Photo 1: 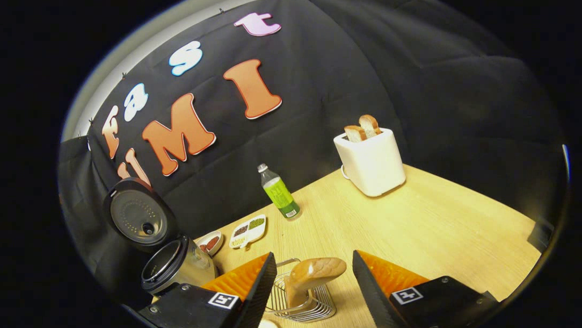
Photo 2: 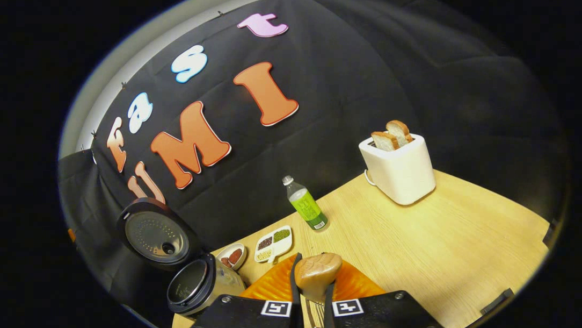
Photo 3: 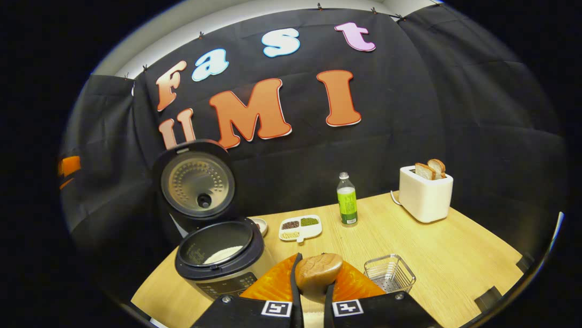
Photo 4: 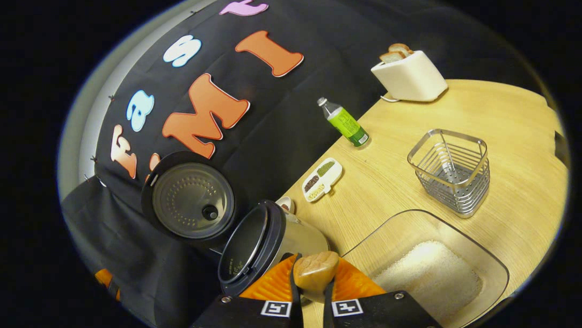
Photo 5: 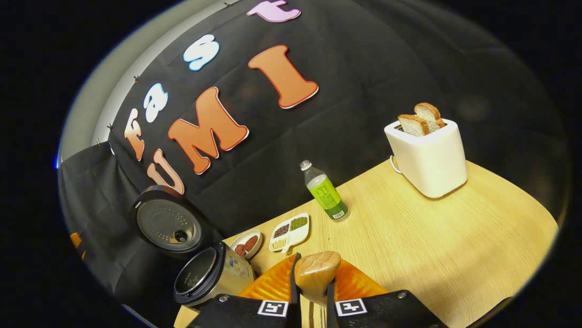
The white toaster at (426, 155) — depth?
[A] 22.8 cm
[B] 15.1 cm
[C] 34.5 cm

A

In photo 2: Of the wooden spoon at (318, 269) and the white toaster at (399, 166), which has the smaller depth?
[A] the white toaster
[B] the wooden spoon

B

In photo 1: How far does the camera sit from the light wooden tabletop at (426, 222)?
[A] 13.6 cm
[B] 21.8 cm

B

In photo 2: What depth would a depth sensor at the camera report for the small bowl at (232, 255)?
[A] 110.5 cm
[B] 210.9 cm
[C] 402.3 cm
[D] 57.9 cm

D

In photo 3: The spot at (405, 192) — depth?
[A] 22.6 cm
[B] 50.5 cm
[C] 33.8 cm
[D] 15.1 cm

B

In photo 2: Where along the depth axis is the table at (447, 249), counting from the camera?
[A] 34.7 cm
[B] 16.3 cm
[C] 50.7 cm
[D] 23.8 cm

B

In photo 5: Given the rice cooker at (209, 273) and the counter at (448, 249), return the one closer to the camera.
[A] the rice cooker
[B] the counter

B

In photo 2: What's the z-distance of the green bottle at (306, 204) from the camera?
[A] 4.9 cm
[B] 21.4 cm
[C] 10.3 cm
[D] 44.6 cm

D

